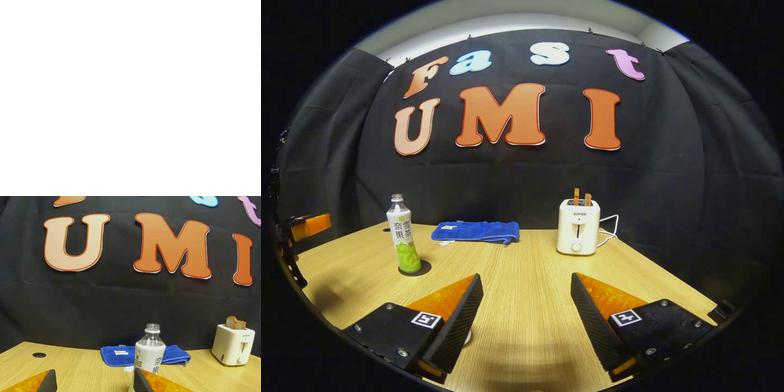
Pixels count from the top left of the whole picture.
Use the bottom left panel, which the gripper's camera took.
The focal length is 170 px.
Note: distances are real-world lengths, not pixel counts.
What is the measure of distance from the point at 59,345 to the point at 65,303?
237 millimetres

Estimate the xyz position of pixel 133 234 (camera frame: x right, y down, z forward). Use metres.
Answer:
(0.026, -0.297, 0.685)

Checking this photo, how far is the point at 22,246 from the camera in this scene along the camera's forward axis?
65.3cm

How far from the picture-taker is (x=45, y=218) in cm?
67.8

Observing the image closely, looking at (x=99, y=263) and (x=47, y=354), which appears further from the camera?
(x=99, y=263)

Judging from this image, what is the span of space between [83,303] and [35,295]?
23.4 centimetres

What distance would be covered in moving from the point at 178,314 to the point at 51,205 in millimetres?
903

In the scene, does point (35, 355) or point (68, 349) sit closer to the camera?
point (35, 355)

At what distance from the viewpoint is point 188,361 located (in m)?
0.619

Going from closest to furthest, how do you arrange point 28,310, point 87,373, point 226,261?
point 87,373 < point 28,310 < point 226,261

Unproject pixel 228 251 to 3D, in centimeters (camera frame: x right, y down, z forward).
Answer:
(53.5, -25.8, 72.5)

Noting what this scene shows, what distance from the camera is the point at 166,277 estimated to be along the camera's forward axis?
707 millimetres

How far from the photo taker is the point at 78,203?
0.692 meters

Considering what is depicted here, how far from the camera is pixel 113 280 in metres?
0.691

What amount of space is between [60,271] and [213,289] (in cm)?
73.4

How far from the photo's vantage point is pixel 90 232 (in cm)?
67.7

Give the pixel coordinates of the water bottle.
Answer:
(148,356)

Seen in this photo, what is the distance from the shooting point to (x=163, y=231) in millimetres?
689
